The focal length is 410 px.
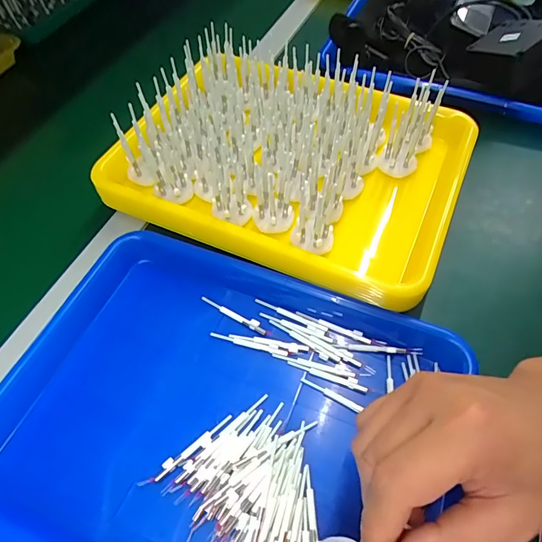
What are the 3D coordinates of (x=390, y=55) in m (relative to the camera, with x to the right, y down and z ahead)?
(0.160, -0.289, 0.549)

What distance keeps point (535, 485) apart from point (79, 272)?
40.8 centimetres

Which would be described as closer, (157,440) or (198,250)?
(157,440)

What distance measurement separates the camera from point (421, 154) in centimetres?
43.1

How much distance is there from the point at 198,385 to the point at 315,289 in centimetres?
12.6

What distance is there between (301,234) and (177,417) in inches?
7.08

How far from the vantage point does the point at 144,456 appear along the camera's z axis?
299 mm

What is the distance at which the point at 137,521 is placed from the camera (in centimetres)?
27.6

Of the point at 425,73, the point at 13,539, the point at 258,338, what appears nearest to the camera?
the point at 13,539

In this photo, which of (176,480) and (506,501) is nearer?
(506,501)

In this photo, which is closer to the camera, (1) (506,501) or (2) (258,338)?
(1) (506,501)

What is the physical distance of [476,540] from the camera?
19.2 cm

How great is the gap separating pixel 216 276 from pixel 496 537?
27.3 centimetres

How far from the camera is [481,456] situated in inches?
7.08

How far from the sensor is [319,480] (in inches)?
11.30

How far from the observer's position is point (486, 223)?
1.429 feet

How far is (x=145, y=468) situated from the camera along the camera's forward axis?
294 mm

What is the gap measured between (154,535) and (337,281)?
0.22m

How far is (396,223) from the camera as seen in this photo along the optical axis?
403mm

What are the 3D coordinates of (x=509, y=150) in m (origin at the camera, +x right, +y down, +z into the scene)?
(0.281, -0.142, 0.477)

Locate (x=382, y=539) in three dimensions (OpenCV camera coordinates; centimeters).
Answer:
(5.3, 12.7, 18.9)

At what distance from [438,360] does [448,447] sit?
157 millimetres

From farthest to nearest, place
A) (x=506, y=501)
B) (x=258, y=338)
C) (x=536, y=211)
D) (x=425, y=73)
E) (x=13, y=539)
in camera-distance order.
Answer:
(x=425, y=73) → (x=536, y=211) → (x=258, y=338) → (x=13, y=539) → (x=506, y=501)
